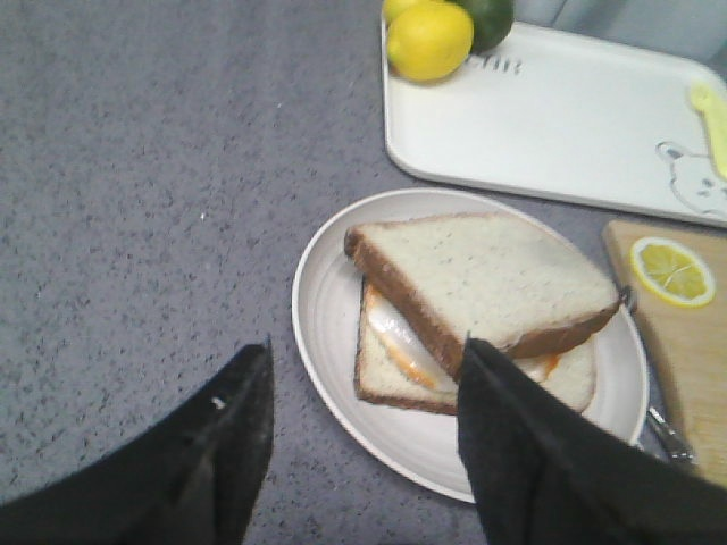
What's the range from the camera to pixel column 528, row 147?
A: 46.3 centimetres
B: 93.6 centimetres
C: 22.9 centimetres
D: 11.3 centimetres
A

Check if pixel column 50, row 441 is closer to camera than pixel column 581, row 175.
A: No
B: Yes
B

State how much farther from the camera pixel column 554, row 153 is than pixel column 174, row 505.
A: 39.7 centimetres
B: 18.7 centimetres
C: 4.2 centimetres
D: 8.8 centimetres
A

